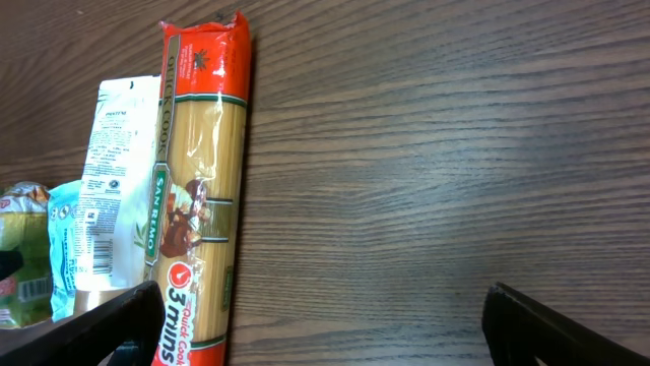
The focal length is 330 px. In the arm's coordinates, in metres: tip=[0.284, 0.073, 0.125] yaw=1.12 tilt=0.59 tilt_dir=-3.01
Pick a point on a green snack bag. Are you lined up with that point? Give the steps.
Green snack bag: pixel (25, 288)
Where the gripper would land: (391, 245)
Offset right in the picture ≈ -0.332 m
Offset up in the picture ≈ -0.055 m
Picture right, in the arm's axes = (cos(yaw), sin(yaw)) = (cos(1.12), sin(1.12)) = (0.436, 0.900)
Picture up, in the arm's axes = (-sin(yaw), cos(yaw)) = (-0.900, 0.436)
Move = offset right · picture right + offset up · picture up = -0.332 · (0.436, 0.900) + (-0.055) · (-0.900, 0.436) = (-0.095, -0.323) m
Target = tip + move = (0.284, 0.073) + (-0.095, -0.323) = (0.189, -0.250) m
Distance to move = √((-0.095)² + (-0.323)²) = 0.337 m
Lined up (within 0.02 m)? 0.337 ≥ 0.02, so no
